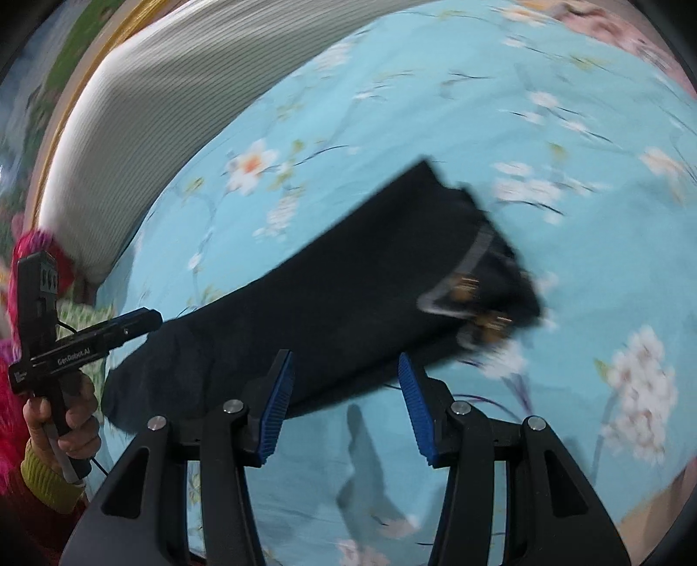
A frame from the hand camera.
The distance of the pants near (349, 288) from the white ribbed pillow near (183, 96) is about 518 millimetres.
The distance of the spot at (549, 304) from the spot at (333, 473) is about 169 millimetres.
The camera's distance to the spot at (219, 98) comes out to 382 millimetres.
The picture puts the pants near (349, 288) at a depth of 173 millimetres.
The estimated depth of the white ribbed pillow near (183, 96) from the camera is 348 millimetres.
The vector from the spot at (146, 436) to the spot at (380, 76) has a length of 400 millimetres.
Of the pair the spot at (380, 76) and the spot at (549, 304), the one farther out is the spot at (380, 76).
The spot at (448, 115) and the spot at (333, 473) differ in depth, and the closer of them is the spot at (333, 473).
